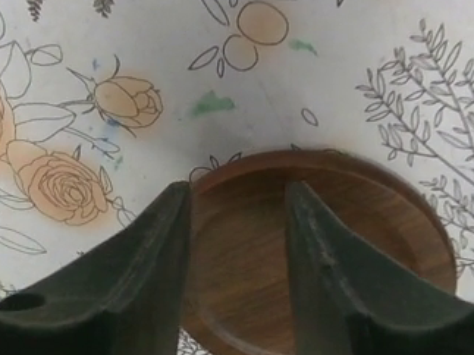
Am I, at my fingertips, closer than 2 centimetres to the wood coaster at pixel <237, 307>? no
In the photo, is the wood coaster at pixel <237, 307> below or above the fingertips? below
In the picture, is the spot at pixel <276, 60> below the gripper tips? no
